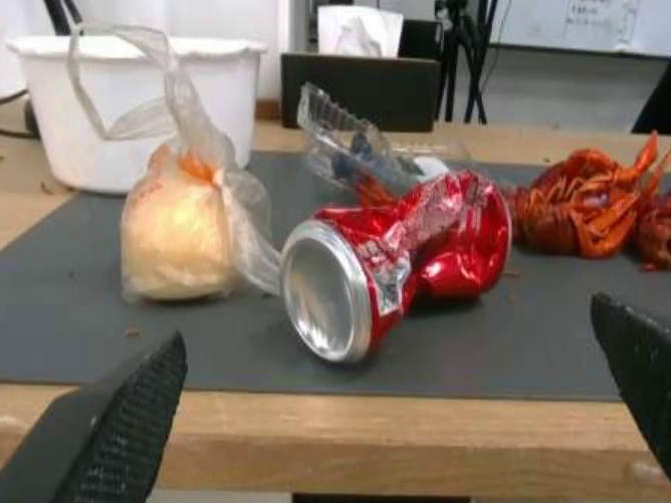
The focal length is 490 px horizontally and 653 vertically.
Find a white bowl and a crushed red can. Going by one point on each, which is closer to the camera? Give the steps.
White bowl: at (122, 81), depth: about 36.6 cm
Crushed red can: at (356, 264), depth: about 21.5 cm
Compare the depths: 21.5 < 36.6
Closer: crushed red can
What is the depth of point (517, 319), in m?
0.287
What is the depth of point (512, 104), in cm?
274.5
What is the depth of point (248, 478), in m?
0.211
